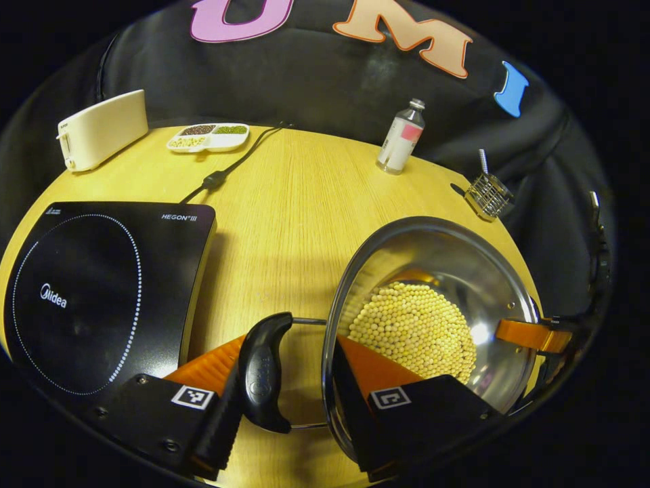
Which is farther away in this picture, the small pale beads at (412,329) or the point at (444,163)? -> Between the small pale beads at (412,329) and the point at (444,163), the object deeper in the scene is the point at (444,163).
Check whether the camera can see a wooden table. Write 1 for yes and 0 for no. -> 1
